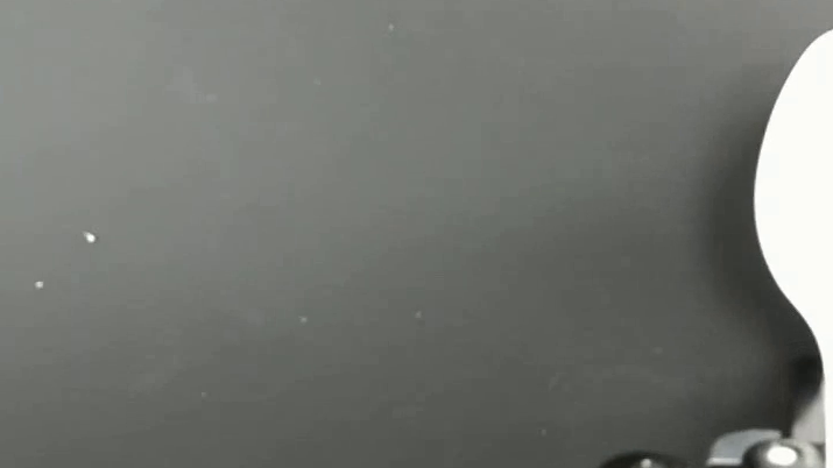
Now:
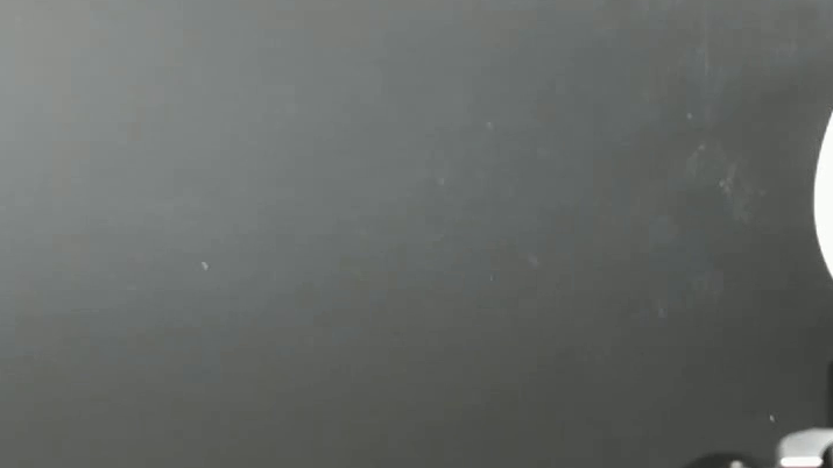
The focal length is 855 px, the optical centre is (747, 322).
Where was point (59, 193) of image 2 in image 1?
out of view
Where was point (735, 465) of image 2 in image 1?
on the gripper
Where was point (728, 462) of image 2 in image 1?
on the gripper
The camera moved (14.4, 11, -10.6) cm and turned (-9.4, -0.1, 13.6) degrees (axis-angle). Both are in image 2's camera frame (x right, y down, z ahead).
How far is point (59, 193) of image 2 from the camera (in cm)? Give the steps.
In image 1: out of view, so can't triangulate
Estimated depth ~ 30.8 cm
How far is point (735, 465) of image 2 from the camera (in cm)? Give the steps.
In image 1: it moves with the camera, so can't triangulate
Estimated depth ~ 12.2 cm
